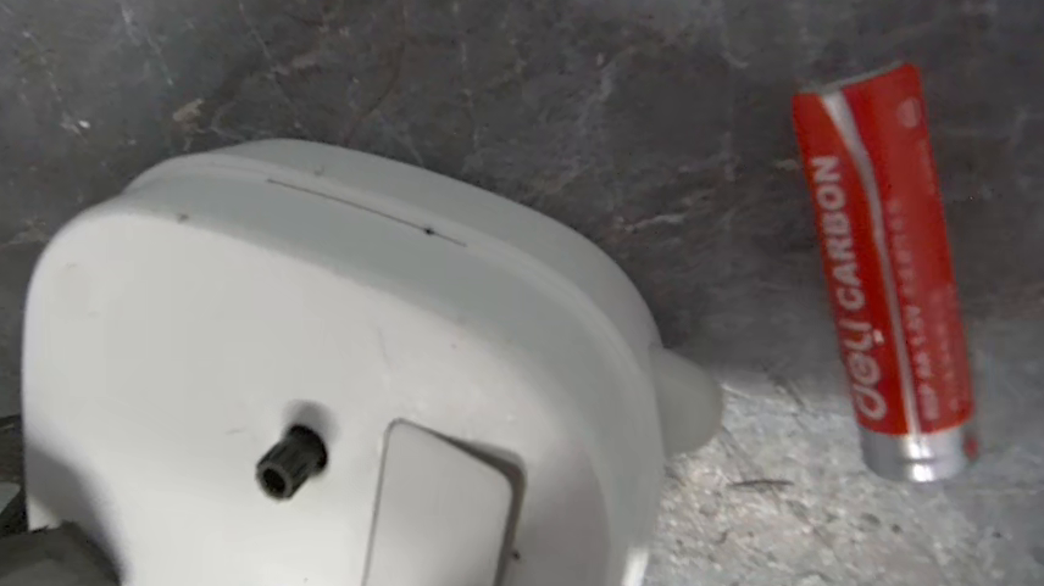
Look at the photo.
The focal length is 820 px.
Figure out the length of the red battery located at 888,288.
5 centimetres
